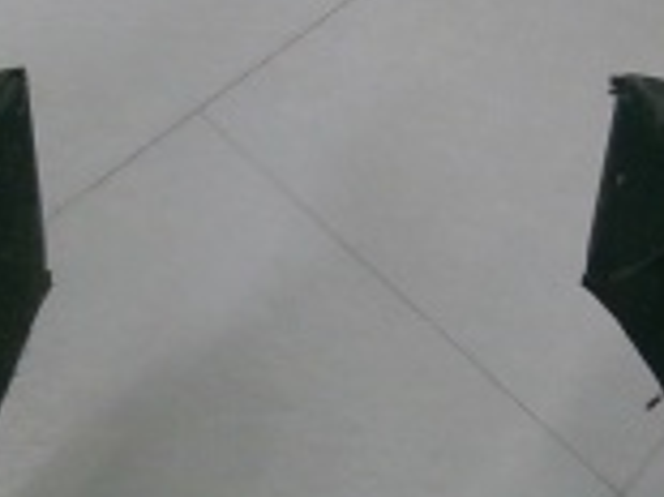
Prompt: How far is pixel (x=314, y=10) to pixel (x=379, y=194), in centimetres? Digits only.
Response: 4.2

Prompt: Can you tell how far pixel (x=533, y=409) is from the camera, in centimetres? Digits only.
Response: 14.6

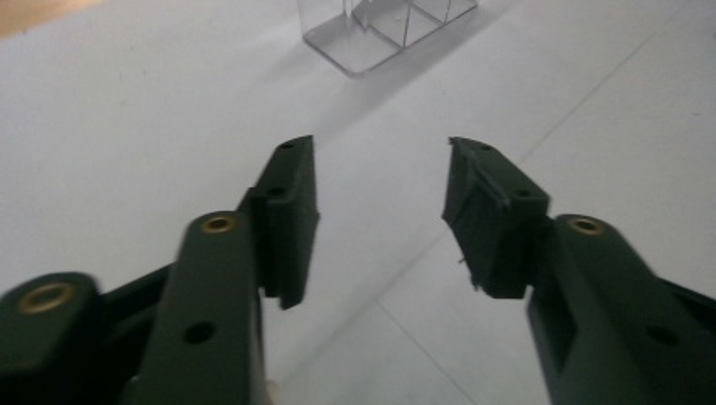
Prompt: How far is pixel (x=135, y=247) to pixel (x=125, y=58), in centimetres? Digits only.
Response: 14.4

Prompt: Can you tell how far pixel (x=12, y=228) is from the camera, in centimetres? Digits only.
Response: 17.3

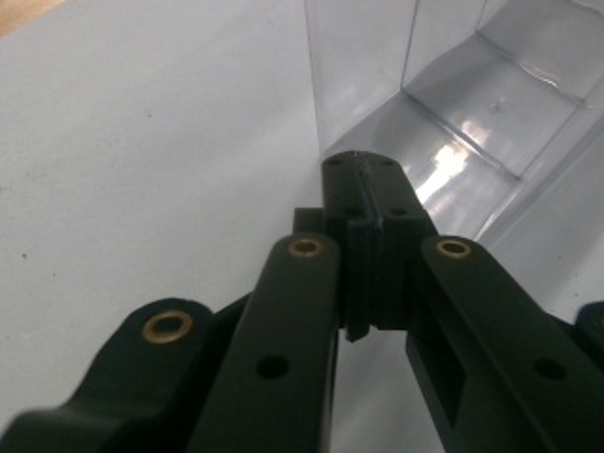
Prompt: How far is pixel (x=67, y=127) to pixel (x=444, y=182), in centimetres? Digits only.
Response: 13.5

Prompt: Can you tell how far pixel (x=503, y=142) is from the camera, in centimetres? Digits only.
Response: 13.6

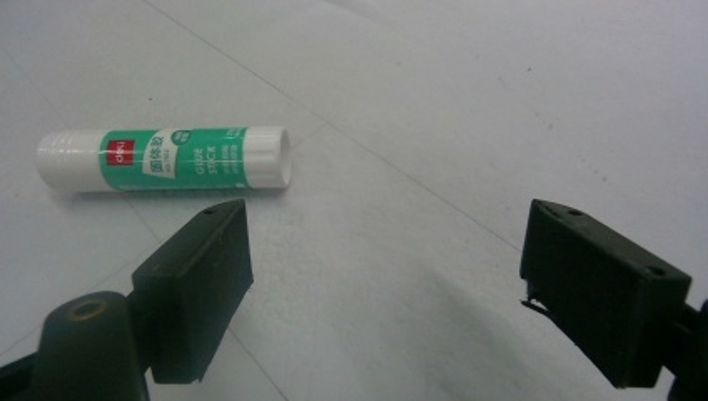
Prompt: How far is pixel (x=605, y=263) to pixel (x=27, y=244), in centimetres? Digits only.
Response: 19.3

Prompt: Can you tell how far pixel (x=211, y=99) is from the camera, in centimetres? Digits only.
Response: 19.3

